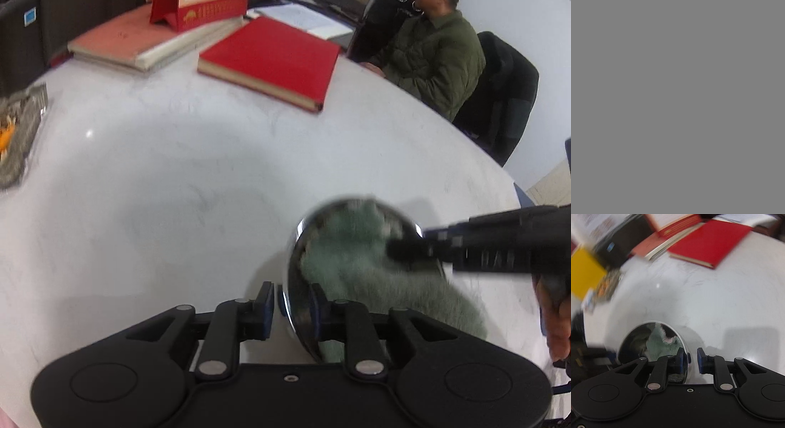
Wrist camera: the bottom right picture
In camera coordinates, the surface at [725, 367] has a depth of 75 millimeters.
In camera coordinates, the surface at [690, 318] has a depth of 235 millimeters.
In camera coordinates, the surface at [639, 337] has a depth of 180 millimeters.
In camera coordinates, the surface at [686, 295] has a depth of 264 millimeters.
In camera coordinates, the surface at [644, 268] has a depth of 391 millimeters.
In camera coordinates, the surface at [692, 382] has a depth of 184 millimeters.
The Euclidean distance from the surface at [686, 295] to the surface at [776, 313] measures 187 millimeters.
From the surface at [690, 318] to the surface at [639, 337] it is 102 millimeters.
